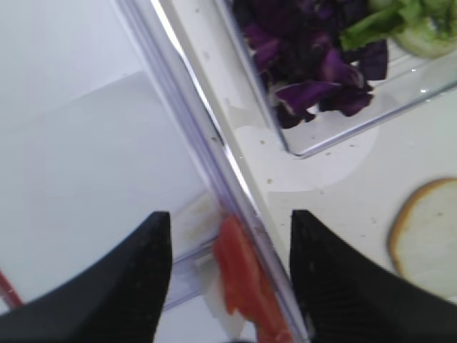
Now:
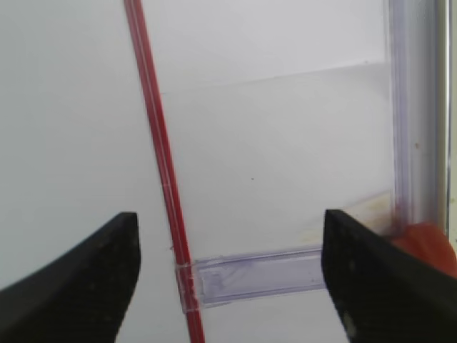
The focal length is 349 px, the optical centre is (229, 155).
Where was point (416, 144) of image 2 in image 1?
[213, 138]
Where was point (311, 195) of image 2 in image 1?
[130, 218]
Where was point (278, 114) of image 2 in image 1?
[59, 151]
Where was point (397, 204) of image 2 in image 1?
[219, 200]
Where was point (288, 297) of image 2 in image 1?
hidden
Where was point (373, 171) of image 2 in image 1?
[181, 176]
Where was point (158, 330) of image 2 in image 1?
out of view
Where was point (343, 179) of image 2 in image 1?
[154, 193]
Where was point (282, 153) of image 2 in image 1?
[81, 187]
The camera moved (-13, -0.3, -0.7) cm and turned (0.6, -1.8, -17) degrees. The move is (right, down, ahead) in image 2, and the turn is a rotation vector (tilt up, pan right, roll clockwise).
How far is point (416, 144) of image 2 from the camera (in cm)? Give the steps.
Match in image 1: (213, 138)
Lens distortion: small
Without the rotation = (213, 138) rotated by (-0.6, 1.8, 17) degrees = (229, 139)
Disparity in x = 229 - 416 = -187 px
Pixels from centre = 229 - 229 = 0 px
Depth = (focal length × move right - pixels from centre × move ahead) / disparity = (349 × (-13) - 0 × (-0.7)) / (-187) = (-4537 - 0) / (-187) = -4537 / (-187) = 24.3 cm
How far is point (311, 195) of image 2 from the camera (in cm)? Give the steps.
Match in image 1: (130, 218)
Lens distortion: small
Without the rotation = (130, 218) rotated by (-0.6, 1.8, 17) degrees = (127, 191)
Disparity in x = 127 - 311 = -184 px
Pixels from centre = 127 - 229 = -102 px
Depth = (focal length × move right - pixels from centre × move ahead) / disparity = (349 × (-13) - (-102) × (-0.7)) / (-184) = (-4537 - 71.4) / (-184) = -4608.4 / (-184) = 25.0 cm
